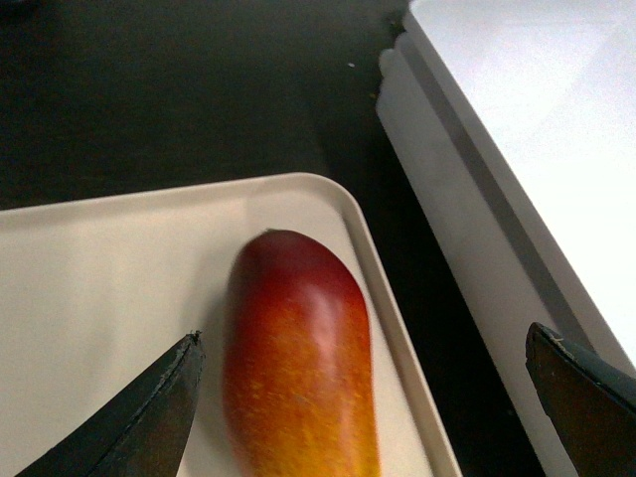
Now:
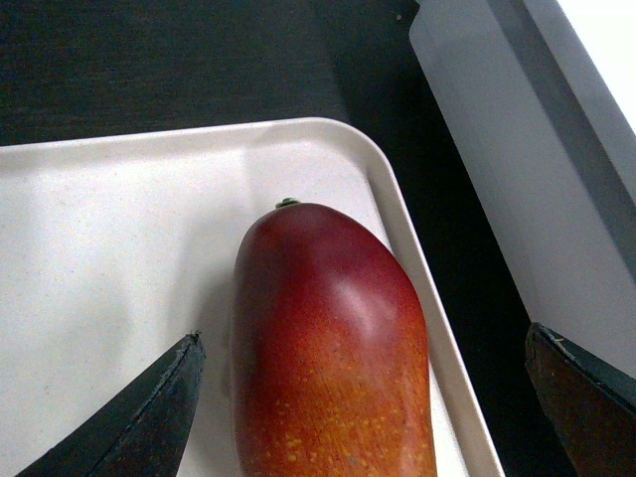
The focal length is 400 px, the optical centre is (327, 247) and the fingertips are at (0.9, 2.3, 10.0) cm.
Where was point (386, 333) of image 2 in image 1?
[330, 314]
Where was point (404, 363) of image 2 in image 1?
[343, 334]
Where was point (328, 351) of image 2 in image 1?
[285, 324]
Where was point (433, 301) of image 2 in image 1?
[388, 300]
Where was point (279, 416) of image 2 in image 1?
[247, 368]
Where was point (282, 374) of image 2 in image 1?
[251, 340]
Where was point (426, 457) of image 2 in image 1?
[358, 404]
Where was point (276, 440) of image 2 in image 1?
[245, 385]
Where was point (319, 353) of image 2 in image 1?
[278, 325]
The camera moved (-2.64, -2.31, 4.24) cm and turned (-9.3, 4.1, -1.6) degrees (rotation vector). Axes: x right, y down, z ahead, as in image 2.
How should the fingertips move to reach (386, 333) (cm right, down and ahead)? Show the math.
Match in image 1: (330, 314)
Lens distortion: small
Without the rotation = (330, 314) rotated by (9.3, -4.1, 1.6) degrees = (300, 248)
Disparity in x = 300 - 386 = -86 px
Pixels from centre = 300 - 327 = -27 px
Depth = (focal length · move right - pixels from centre · move ahead) / disparity = (400 · (-2.64) - (-27) · 4.24) / (-86) = (-1056 - (-114.48)) / (-86) = -941.52 / (-86) = 10.9 cm
Right of the camera = (x - centre x) · depth / focal length = (386 - 327) · 10.9 / 400 = 1.6 cm
Down from the camera = (y - centre y) · depth / focal length = (333 - 247) · 10.9 / 400 = 2.3 cm
From the fingertips = (right, down, depth) - fingertips = (1.6, 2.3, 10.9) - (0.9, 2.3, 10.0) = (0.7, 0.0, 0.9) cm
Between the fingers? maybe
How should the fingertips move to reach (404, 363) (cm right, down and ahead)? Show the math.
Match in image 1: (343, 334)
Lens distortion: small
Without the rotation = (343, 334) rotated by (9.3, -4.1, 1.6) degrees = (313, 268)
Disparity in y = 268 - 363 = -95 px
Pixels from centre = 268 - 247 = 21 px
Depth = (focal length · move down - pixels from centre · move ahead) / disparity = (400 · (-2.31) - 21 · 4.24) / (-95) = (-924 - 89.04) / (-95) = -1013.04 / (-95) = 10.7 cm
Right of the camera = (x - centre x) · depth / focal length = (404 - 327) · 10.7 / 400 = 2.1 cm
Down from the camera = (y - centre y) · depth / focal length = (363 - 247) · 10.7 / 400 = 3.1 cm
From the fingertips = (right, down, depth) - fingertips = (2.1, 3.1, 10.7) - (0.9, 2.3, 10.0) = (1.2, 0.8, 0.7) cm
Between the fingers? maybe
